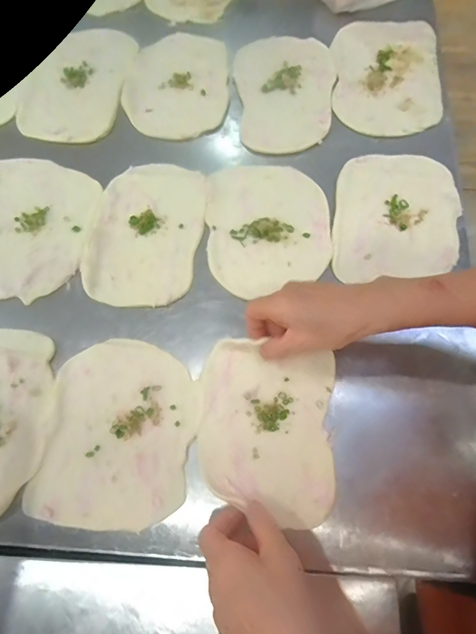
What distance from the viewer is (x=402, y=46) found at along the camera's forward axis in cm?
49.7

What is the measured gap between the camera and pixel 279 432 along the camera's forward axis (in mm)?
353

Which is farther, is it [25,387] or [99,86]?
[99,86]

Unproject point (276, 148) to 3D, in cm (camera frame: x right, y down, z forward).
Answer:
(4.6, -20.4, 47.3)

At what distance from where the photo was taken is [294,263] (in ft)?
1.34

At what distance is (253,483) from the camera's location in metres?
0.34

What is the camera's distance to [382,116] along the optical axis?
1.617 ft

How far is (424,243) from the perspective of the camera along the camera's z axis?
418mm

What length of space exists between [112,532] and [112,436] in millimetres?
80

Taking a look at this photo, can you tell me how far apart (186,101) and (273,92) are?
11.1 centimetres

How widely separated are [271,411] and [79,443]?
178mm

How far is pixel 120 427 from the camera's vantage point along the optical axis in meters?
0.36

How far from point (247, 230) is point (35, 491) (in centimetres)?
32.5

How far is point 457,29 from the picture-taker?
4.178ft

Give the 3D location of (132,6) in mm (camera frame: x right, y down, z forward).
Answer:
(-149, -439, 551)

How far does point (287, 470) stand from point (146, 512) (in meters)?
0.13

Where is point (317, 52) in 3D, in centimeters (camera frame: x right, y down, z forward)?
(10.6, -35.2, 51.9)

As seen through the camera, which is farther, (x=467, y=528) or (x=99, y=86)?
(x=99, y=86)

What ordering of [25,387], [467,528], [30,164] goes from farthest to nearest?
[30,164] → [25,387] → [467,528]

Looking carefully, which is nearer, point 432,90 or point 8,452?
point 8,452

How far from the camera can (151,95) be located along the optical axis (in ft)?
1.65

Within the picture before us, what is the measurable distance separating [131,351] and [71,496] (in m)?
0.14

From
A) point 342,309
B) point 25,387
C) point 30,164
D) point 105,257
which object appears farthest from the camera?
point 30,164
